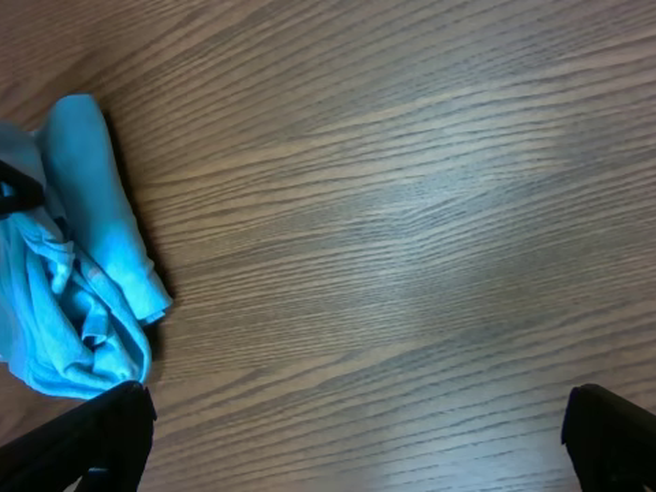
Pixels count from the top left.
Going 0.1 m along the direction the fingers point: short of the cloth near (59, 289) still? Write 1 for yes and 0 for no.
1

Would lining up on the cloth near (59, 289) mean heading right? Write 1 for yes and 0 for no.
0

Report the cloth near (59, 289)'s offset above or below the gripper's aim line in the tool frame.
down 0.085 m

